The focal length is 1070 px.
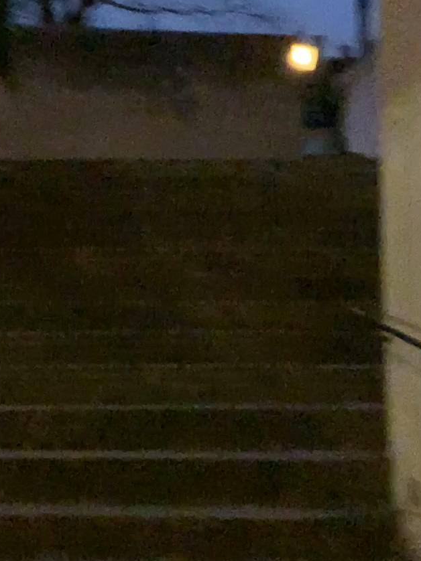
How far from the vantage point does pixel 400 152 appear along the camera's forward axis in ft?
12.2

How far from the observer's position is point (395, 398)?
152 inches

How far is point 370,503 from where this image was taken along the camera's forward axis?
13.8ft

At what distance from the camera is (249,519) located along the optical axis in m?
4.02

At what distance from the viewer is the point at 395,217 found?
380 cm

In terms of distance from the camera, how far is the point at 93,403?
4882mm

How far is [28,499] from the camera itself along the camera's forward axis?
4.09 meters

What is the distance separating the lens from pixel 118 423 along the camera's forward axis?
4.71m
